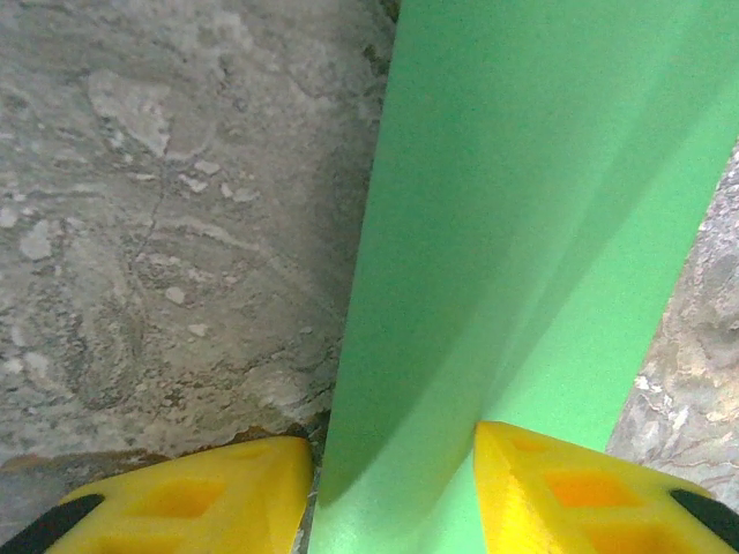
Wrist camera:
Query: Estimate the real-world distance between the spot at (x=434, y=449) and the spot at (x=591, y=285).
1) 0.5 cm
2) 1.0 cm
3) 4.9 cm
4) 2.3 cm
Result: 3
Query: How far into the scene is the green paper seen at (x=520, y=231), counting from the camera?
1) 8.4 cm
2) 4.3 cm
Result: 1
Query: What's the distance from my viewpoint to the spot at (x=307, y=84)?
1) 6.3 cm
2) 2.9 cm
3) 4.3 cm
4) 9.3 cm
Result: 1
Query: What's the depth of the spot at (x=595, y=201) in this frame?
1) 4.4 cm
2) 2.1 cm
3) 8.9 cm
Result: 3
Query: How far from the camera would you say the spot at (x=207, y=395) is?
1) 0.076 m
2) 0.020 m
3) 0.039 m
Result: 1
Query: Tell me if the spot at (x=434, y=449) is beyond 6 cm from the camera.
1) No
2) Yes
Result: 2
